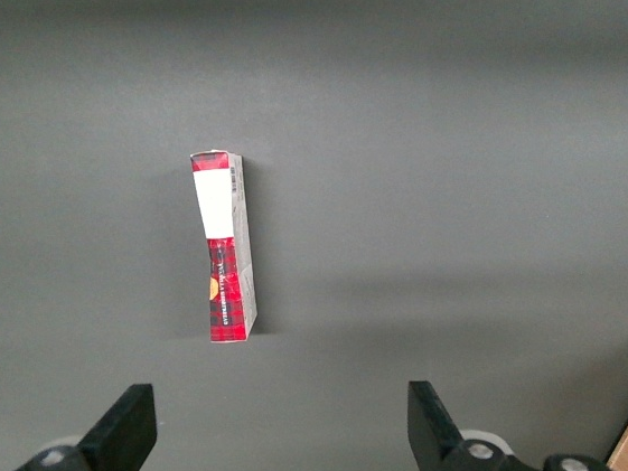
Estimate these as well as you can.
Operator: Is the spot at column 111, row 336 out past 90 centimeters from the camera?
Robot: No.
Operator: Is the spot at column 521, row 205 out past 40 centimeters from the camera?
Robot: Yes.
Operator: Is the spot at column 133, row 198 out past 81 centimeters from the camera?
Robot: No.
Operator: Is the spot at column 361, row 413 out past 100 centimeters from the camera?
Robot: No.
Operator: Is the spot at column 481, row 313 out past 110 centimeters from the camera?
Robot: No.
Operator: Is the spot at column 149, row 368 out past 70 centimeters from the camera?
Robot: No.
